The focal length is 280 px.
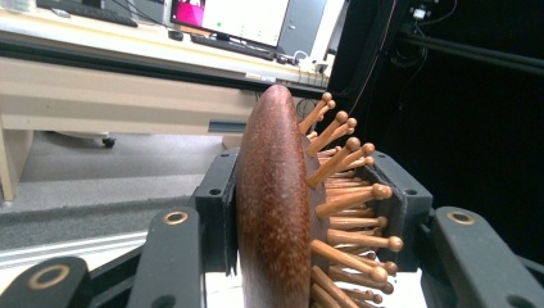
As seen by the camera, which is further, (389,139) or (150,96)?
(389,139)

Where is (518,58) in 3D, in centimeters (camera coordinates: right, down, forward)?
(78.1, -30.3, 87.6)

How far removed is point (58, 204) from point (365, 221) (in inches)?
56.75

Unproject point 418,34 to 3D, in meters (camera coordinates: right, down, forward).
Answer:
(0.615, -0.504, 1.161)

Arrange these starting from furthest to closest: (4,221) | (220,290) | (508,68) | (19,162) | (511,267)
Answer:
(19,162) > (4,221) > (508,68) > (220,290) > (511,267)

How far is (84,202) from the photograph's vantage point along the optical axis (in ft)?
4.005

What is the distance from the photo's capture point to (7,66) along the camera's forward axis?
925 millimetres

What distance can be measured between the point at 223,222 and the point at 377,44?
4.258 ft

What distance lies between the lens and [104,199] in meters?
1.268

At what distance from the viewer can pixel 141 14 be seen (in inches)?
56.75

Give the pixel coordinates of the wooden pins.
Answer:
(347, 193)

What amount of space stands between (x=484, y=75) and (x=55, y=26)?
4.903 ft

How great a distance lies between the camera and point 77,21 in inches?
39.68

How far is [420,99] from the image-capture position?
49.04 inches

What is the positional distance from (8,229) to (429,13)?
1850 mm

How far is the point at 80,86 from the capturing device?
1.052 meters

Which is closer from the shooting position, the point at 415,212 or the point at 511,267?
the point at 511,267

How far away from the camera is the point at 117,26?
1139mm
